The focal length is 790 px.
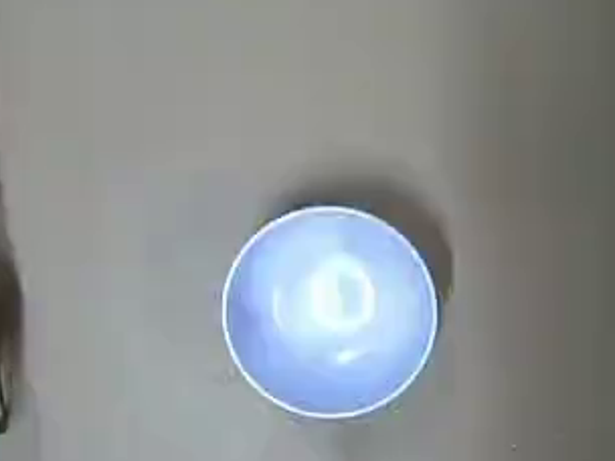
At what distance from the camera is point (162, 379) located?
0.563 metres

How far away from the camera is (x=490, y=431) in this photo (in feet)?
1.770

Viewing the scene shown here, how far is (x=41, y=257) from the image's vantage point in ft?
1.851

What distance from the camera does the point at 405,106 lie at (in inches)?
20.86

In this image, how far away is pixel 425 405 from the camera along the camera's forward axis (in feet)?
1.782

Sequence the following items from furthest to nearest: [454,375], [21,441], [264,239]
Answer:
[21,441] → [454,375] → [264,239]

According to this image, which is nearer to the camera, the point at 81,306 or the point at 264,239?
the point at 264,239

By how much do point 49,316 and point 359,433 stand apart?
234mm

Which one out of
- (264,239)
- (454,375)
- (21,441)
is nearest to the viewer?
(264,239)

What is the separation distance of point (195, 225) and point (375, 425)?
0.189 m

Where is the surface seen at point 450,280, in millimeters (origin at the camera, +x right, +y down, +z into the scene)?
(99, 34, 535)

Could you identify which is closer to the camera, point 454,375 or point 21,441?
point 454,375

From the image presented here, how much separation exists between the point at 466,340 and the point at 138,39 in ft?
0.983

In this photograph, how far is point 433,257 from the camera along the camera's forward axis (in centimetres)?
53.5

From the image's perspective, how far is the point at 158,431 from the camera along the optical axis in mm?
566

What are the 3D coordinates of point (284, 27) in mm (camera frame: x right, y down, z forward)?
(-14, -132, 534)

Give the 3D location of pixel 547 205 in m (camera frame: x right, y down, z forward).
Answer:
(0.162, -0.017, 0.524)

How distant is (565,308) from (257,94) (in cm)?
25.5

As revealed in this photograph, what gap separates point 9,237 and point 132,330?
4.17 inches

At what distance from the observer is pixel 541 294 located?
1.736 feet

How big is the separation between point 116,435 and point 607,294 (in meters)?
0.363

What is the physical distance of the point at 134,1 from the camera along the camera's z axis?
1.781 feet
